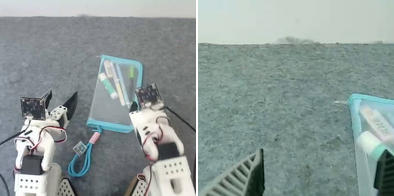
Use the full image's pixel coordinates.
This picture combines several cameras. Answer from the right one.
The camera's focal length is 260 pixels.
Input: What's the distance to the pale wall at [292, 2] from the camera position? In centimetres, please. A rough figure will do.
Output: 46
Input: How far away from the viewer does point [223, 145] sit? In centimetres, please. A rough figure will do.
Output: 29
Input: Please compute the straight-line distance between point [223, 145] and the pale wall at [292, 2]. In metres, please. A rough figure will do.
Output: 0.28
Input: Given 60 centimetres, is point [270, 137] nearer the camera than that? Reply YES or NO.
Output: YES
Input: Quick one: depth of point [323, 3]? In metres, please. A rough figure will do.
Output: 0.46
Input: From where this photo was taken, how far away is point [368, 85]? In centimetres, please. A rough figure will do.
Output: 40
